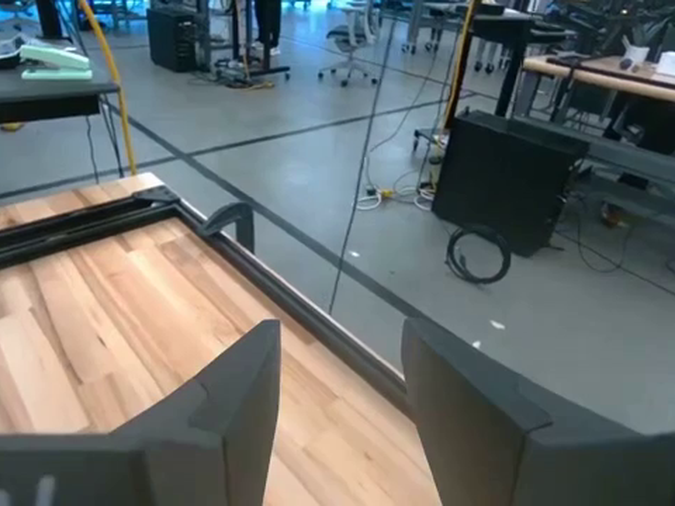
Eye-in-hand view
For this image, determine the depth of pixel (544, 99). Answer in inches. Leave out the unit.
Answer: 104.7
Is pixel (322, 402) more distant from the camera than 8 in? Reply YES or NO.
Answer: YES
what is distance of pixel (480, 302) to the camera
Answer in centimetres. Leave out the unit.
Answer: 201.2
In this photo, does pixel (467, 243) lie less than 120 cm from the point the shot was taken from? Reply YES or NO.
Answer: NO
